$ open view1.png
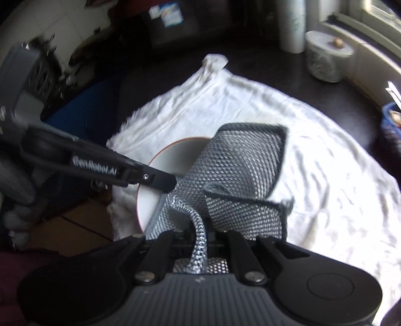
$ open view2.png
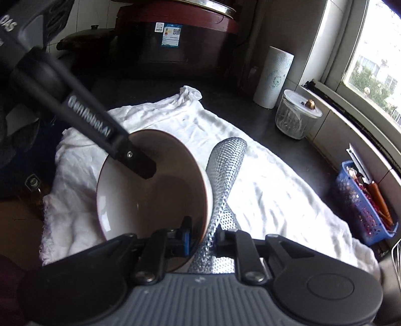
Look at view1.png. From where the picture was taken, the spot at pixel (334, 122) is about 24 centimeters away.
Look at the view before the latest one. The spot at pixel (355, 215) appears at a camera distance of 17 centimeters.
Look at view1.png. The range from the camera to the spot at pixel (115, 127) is 36 centimeters.
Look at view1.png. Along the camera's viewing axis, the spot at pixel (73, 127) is 71 centimeters out.
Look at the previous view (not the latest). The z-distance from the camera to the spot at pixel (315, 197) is 19 centimeters.
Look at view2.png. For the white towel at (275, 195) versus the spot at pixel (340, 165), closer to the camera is the white towel at (275, 195).
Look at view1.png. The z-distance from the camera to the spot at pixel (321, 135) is 23 centimeters.
